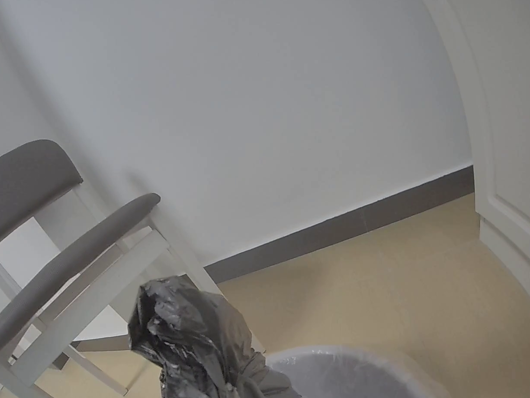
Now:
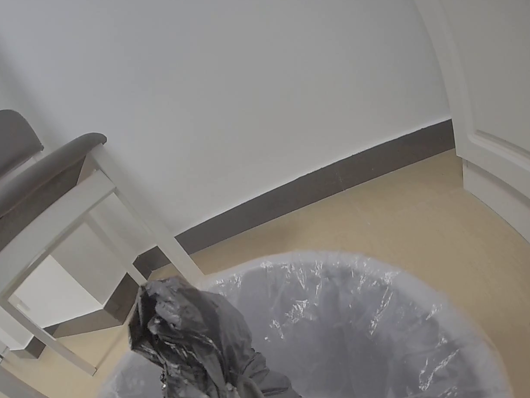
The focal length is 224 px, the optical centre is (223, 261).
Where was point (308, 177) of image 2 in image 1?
[334, 220]
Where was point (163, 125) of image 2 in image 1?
[199, 164]
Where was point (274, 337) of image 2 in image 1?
[314, 397]
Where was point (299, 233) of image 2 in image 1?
[324, 275]
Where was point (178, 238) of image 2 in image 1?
[207, 268]
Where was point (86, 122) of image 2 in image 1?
[122, 151]
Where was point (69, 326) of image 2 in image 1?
[95, 343]
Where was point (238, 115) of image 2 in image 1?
[272, 160]
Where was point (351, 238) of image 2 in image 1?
[373, 285]
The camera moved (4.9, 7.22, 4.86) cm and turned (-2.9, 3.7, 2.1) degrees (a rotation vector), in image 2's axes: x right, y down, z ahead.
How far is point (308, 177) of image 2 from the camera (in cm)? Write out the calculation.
In image 1: (334, 220)
Lens distortion: too large to triangulate
Estimated depth ≈ 61.8 cm
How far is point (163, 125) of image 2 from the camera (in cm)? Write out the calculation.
In image 1: (199, 164)
Lens distortion: too large to triangulate
Estimated depth ≈ 58.1 cm
